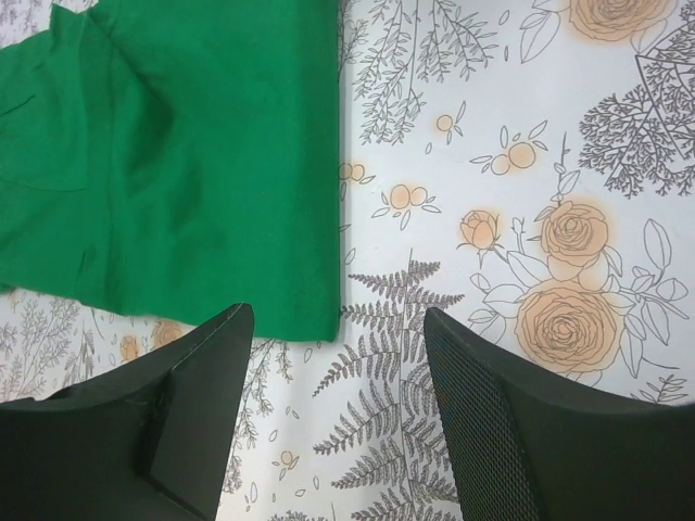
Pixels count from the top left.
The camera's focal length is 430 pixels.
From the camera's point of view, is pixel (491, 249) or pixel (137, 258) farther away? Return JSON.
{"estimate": "pixel (137, 258)"}
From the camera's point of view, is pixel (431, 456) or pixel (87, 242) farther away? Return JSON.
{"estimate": "pixel (87, 242)"}
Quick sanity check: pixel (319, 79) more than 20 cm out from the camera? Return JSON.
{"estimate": true}
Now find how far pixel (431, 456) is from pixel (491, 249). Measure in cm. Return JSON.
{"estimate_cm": 10.2}
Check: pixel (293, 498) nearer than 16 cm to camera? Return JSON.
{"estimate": false}
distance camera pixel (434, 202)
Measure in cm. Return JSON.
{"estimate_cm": 21.3}
